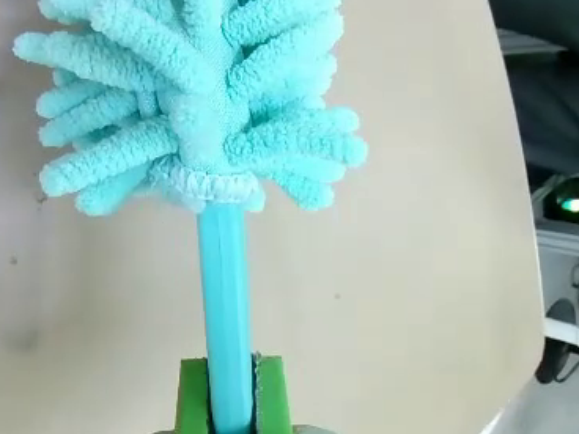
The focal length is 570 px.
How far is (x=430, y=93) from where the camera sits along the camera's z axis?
0.315 metres

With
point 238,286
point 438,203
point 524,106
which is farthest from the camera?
point 524,106

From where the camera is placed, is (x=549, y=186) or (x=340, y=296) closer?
(x=340, y=296)

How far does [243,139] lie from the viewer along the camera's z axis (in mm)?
107

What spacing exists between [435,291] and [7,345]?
0.793 feet

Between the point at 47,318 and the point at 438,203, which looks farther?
the point at 438,203

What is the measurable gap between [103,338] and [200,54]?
0.510 ft

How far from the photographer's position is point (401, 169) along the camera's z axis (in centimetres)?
30.7

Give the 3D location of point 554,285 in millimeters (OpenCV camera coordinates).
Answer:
(1104, 266, 2190)

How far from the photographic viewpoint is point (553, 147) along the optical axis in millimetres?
837

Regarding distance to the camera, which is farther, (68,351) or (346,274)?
(346,274)

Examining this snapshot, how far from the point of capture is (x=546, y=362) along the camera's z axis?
87.68 inches

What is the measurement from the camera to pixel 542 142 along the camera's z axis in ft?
2.781

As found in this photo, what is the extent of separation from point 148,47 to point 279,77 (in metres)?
0.025

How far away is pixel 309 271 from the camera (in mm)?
277

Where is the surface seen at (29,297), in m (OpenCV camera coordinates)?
(-0.098, 0.030, 0.199)

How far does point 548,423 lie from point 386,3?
265.8cm

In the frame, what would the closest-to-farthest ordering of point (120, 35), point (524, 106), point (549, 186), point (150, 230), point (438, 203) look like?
point (120, 35) → point (150, 230) → point (438, 203) → point (524, 106) → point (549, 186)

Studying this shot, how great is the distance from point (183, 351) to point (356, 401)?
117 mm

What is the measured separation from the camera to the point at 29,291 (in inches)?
7.85

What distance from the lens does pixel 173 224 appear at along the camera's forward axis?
0.762ft

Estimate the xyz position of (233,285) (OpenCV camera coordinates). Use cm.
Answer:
(-1.1, 1.4, 11.6)

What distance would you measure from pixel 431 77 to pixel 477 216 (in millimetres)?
96
